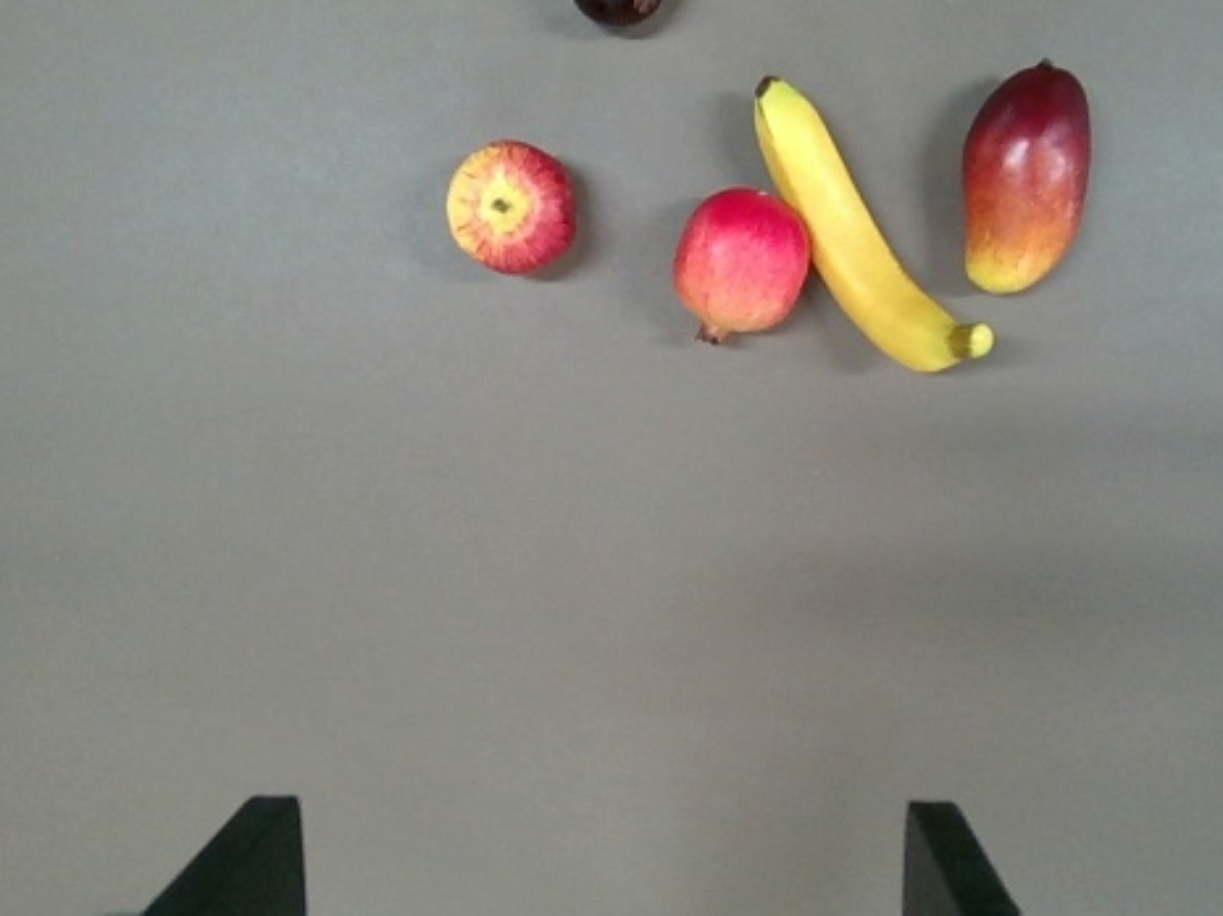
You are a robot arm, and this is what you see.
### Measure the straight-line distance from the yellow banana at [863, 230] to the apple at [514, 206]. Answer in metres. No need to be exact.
0.19 m

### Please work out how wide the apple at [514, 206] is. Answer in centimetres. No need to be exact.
7 cm

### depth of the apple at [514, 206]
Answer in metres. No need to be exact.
0.55 m

